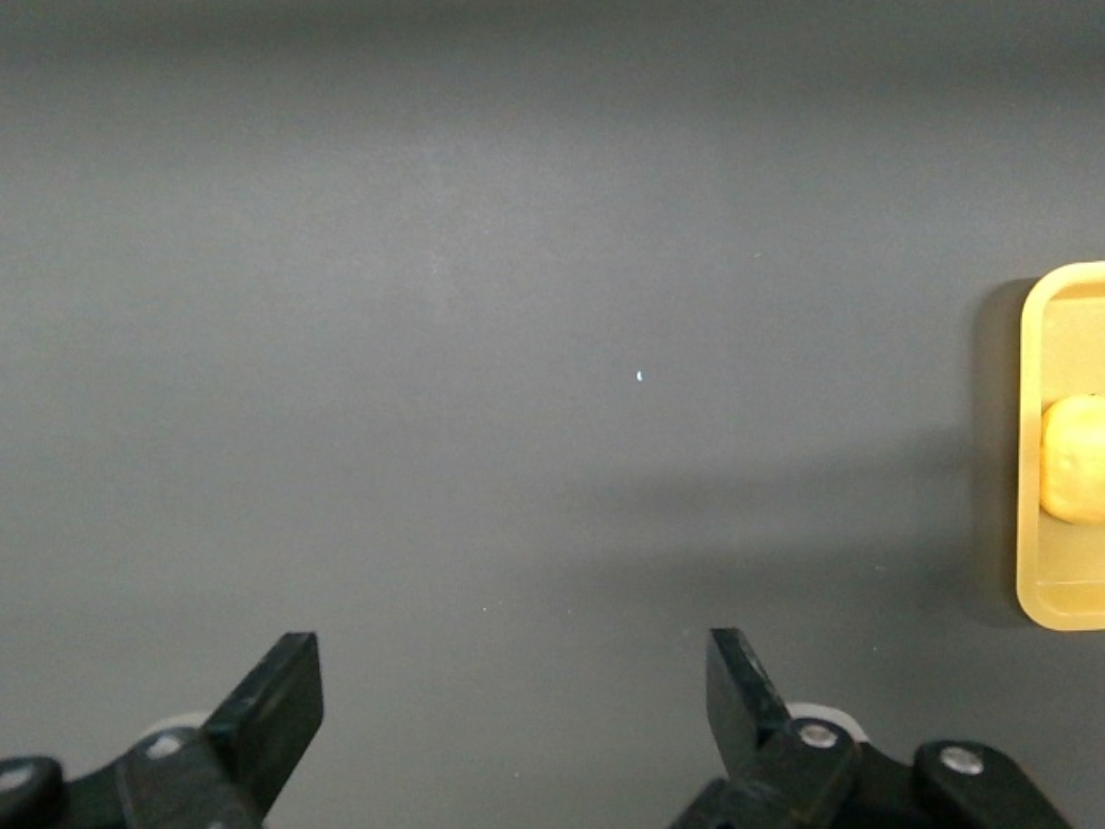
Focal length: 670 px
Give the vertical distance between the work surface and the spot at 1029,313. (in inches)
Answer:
It's 1.0 inches up.
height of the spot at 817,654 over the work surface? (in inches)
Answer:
Its height is 0.0 inches.
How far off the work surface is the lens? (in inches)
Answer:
It's 19.8 inches up.
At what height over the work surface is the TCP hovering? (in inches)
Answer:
The tips are 13.8 inches up.
